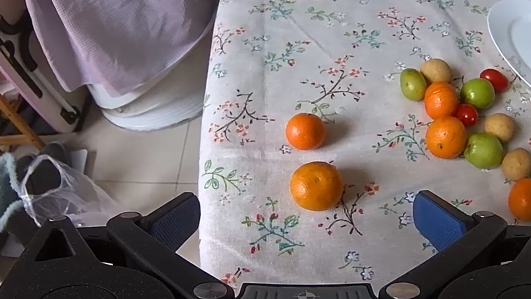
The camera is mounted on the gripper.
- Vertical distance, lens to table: 21.6 centimeters
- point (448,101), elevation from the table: 2.3 centimeters
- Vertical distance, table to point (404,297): 14.6 centimeters
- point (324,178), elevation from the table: 2.7 centimeters
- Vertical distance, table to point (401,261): 0.0 centimeters
